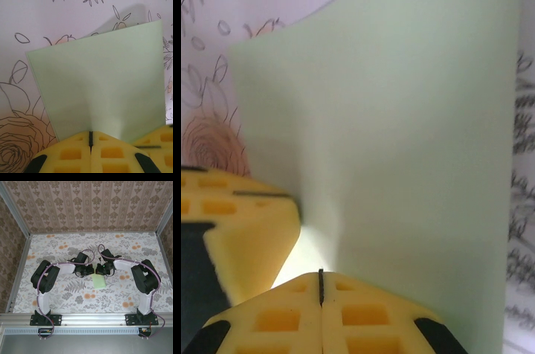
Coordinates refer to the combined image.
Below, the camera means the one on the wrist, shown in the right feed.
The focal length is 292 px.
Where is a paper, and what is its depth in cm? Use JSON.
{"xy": [396, 146], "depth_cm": 8.0}
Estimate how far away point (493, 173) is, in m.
0.070
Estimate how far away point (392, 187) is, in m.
0.084
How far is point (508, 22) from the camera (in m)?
0.062
